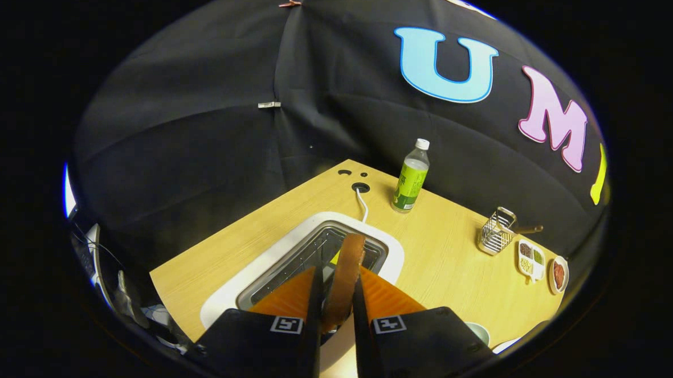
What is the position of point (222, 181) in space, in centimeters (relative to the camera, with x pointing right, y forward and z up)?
(-43.3, 61.7, 3.6)

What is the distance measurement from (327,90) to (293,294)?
2.489 feet

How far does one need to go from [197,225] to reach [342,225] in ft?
2.21

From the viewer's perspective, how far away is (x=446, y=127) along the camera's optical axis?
0.48 meters

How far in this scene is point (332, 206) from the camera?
1.584 feet

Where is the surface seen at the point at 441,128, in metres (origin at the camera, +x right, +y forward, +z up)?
(0.325, 0.487, 0.219)

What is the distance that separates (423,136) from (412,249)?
405mm

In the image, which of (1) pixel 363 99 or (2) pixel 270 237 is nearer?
(2) pixel 270 237

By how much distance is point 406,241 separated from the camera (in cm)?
38.6

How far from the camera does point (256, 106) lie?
606mm

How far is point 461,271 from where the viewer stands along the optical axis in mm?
300

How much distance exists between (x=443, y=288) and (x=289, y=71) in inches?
37.21

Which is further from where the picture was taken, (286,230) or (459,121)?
(459,121)

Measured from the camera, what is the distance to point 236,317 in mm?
56

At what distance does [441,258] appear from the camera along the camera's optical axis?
0.34m

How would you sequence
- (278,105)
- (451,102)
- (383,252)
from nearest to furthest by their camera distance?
(383,252), (451,102), (278,105)

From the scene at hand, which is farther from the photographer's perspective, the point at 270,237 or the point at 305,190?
the point at 305,190

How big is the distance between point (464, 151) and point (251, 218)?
64.3 cm

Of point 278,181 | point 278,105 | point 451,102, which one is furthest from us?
point 278,181

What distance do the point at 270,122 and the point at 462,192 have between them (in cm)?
78.6

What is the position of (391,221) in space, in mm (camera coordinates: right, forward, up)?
(137, 448, -92)

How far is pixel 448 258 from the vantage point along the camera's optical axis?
340 mm

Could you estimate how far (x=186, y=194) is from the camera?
505 mm
